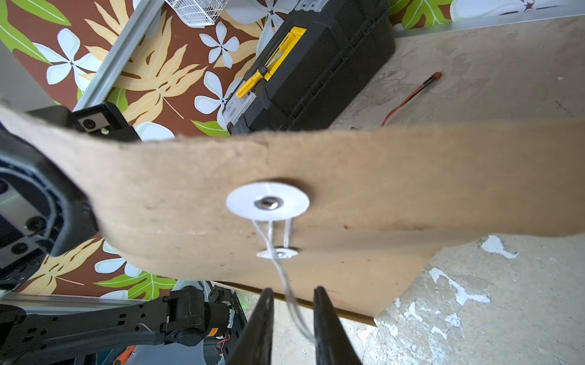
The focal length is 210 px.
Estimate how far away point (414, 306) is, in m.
0.28
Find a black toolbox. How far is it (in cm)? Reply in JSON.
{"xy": [316, 63], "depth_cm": 41.4}
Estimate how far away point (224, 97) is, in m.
0.59
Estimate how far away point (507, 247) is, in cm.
24.3
